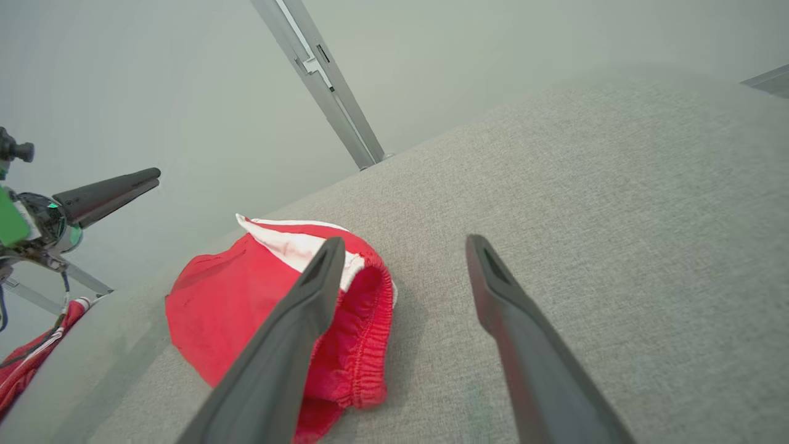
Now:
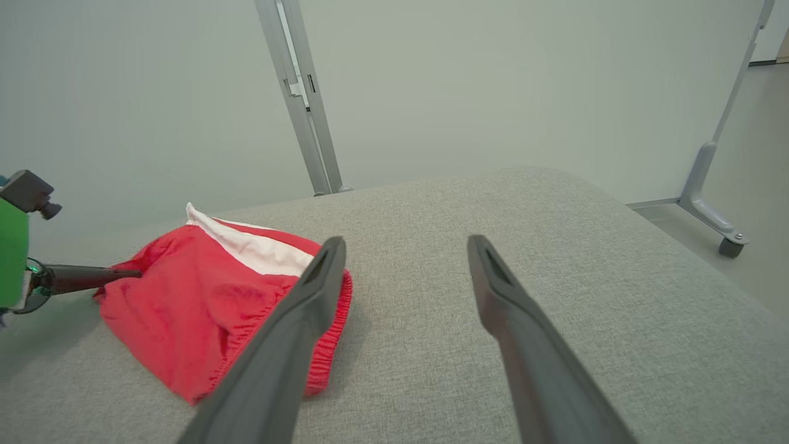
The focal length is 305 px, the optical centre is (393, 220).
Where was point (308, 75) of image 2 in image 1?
[317, 45]
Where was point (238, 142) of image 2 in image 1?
[273, 137]
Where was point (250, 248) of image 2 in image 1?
[290, 249]
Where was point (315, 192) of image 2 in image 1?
[359, 167]
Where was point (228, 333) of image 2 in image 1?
hidden
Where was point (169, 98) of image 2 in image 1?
[200, 115]
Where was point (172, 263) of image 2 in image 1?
[224, 279]
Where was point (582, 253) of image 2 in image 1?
[694, 166]
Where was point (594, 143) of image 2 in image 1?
[678, 15]
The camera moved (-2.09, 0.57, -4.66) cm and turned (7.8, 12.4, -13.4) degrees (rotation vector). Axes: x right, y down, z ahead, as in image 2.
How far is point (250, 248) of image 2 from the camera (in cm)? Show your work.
Same point in image 1: (290, 249)
Lens distortion: small
With the camera's turn undone = (290, 249) rotated by (-7.8, -12.4, 13.4) degrees = (197, 260)
Parallax in x = 197 - 250 = -53 px
Pixels from centre = 197 - 393 = -196 px
Depth = (focal length * move right - pixels from centre * move ahead) / parallax = (305 * (-2.09) - (-196) * (-4.66)) / (-53) = (-637.45 - 913.36) / (-53) = -1550.81 / (-53) = 29.3 cm
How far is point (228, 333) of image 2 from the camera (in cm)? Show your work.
Same point in image 1: hidden, so can't triangulate
Depth ~ 21.6 cm
